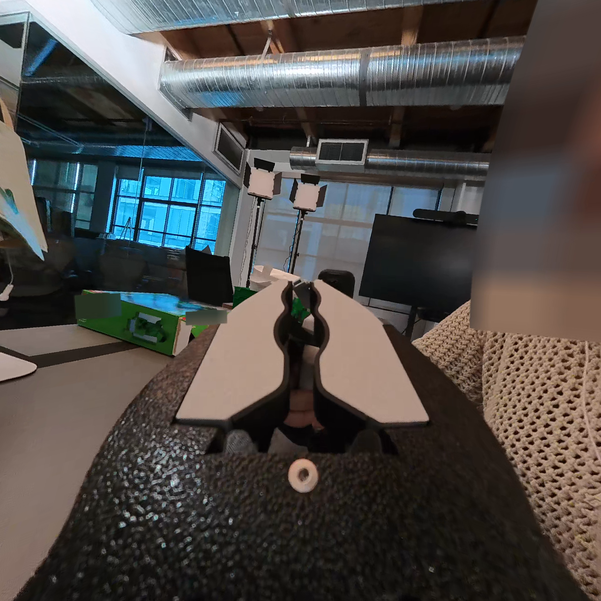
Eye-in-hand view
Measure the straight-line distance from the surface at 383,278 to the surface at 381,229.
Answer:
roughly 1.9 feet
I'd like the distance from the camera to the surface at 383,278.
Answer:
roughly 9.7 feet
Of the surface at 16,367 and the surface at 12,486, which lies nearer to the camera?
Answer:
the surface at 12,486
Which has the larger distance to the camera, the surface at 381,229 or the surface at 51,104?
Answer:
the surface at 51,104
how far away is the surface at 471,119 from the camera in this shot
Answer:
roughly 10.4 feet
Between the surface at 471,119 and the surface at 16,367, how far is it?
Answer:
roughly 14.8 feet
